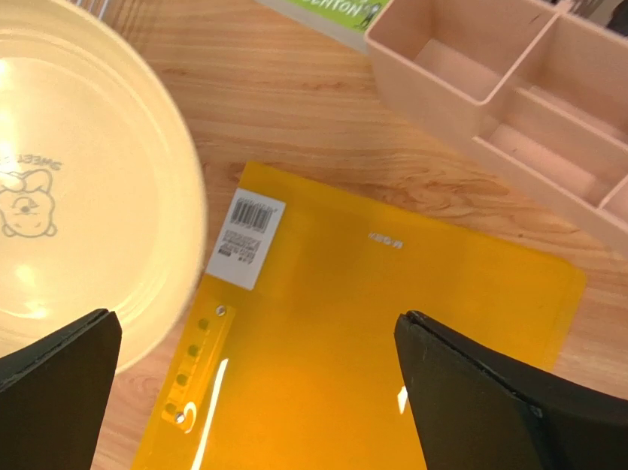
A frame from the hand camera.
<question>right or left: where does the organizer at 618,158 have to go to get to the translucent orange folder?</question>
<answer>Left</answer>
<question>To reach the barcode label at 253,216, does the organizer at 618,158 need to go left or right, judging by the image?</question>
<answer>Left</answer>
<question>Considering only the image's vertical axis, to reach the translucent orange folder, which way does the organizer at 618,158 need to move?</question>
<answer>Down</answer>
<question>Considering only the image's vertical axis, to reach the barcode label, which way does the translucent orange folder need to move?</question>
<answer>Up</answer>
